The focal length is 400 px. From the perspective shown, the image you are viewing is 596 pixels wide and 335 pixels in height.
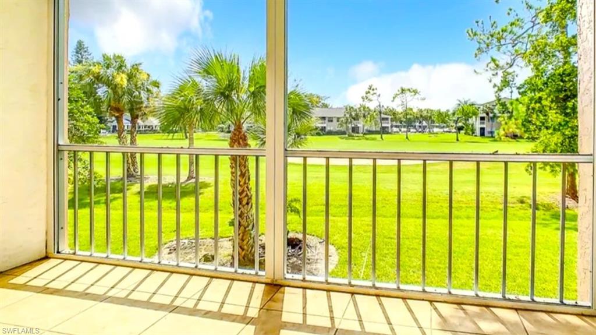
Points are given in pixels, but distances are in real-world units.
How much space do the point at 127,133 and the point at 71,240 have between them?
3.15 ft

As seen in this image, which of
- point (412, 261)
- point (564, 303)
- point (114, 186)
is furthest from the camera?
point (114, 186)

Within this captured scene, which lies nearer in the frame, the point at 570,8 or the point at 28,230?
the point at 570,8

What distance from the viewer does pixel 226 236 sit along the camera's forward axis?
9.48ft

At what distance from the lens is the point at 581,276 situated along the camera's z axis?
92.5 inches

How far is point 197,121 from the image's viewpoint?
108 inches

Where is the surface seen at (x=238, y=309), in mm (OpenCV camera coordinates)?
(-320, 766, 2176)

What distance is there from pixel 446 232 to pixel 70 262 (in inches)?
103

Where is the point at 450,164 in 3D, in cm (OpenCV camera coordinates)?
(90, -2, 238)

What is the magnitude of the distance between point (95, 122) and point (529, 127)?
9.53 feet

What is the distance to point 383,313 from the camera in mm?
2139

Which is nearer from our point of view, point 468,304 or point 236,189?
point 468,304

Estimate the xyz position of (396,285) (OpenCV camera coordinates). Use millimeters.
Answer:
(590, 707, 2404)

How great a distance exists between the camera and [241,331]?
1925mm

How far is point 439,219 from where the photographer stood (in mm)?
2492

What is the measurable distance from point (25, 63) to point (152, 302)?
6.19 feet

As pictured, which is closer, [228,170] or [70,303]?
[70,303]

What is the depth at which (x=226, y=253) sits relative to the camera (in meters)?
2.88

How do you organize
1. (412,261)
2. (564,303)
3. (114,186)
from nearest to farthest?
(564,303), (412,261), (114,186)

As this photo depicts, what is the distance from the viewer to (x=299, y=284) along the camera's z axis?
2.49 m

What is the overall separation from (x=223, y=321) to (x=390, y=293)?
98 cm

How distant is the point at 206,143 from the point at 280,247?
2.84 feet

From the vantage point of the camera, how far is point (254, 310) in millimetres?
2156
